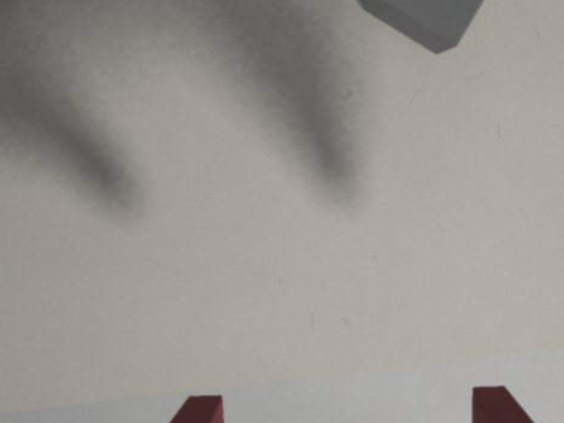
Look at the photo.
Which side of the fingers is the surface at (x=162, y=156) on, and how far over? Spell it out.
left: sixty-three millimetres
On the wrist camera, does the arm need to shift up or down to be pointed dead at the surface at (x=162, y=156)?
up
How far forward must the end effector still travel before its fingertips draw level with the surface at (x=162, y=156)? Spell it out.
fifty-five millimetres
